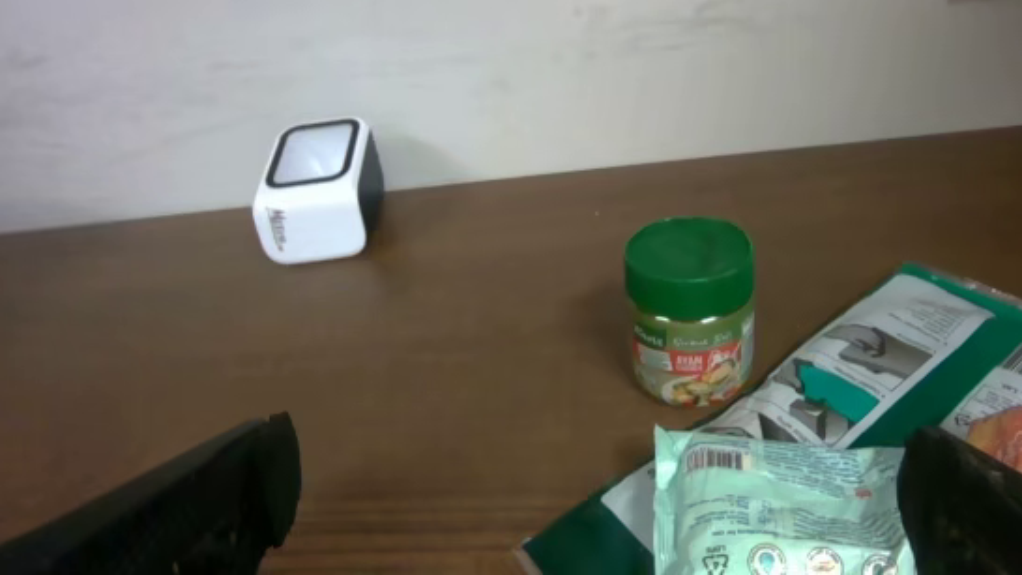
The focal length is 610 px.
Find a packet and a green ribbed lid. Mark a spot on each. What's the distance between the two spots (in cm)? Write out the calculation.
Packet: pixel (772, 508), depth ~ 22.3 cm
Green ribbed lid: pixel (689, 255), depth ~ 30.0 cm
Difference across the image ~ 9.3 cm
Depth difference = 30.0 - 22.3 = 7.7 cm
Distance = sqrt(difference across the image**2 + depth difference**2) = sqrt(9.3**2 + 7.7**2) = 12.1 cm
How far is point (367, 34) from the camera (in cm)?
56.4
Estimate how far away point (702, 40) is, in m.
0.561
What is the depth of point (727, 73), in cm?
57.6
